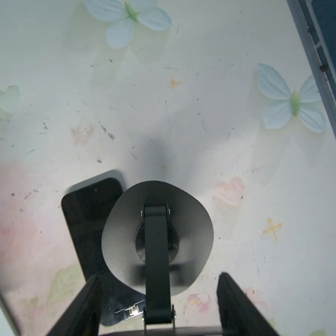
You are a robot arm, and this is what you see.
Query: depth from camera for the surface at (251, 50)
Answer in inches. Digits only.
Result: 10.5
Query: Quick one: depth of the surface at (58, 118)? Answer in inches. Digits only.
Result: 9.1
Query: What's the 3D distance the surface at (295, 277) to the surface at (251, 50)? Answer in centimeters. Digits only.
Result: 27.8
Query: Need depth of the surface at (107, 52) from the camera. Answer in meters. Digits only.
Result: 0.247
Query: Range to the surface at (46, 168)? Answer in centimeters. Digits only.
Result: 22.2
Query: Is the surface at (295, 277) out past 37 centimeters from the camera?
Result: No.
